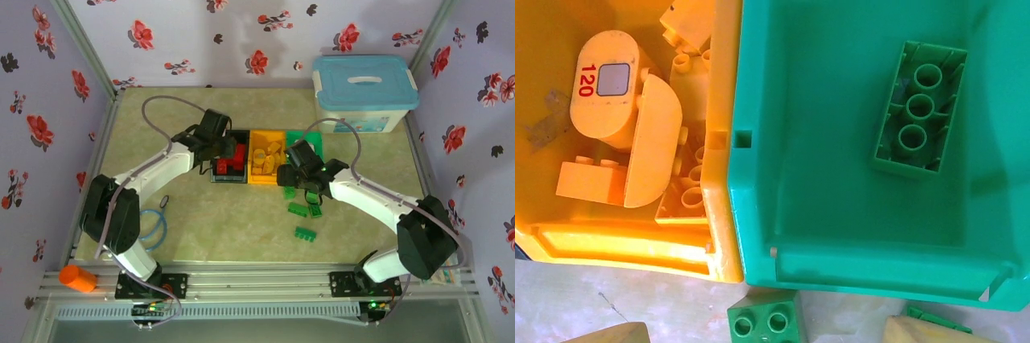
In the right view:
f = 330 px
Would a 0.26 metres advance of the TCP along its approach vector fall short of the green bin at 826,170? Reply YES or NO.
NO
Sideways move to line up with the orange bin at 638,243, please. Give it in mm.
Looks like 61 millimetres to the left.
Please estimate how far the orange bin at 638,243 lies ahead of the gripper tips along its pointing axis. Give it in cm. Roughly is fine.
7 centimetres along the approach axis.
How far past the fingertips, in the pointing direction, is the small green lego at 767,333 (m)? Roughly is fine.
0.04 metres ahead.
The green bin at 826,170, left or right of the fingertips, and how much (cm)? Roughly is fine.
4 centimetres to the right to line up with the green bin at 826,170.
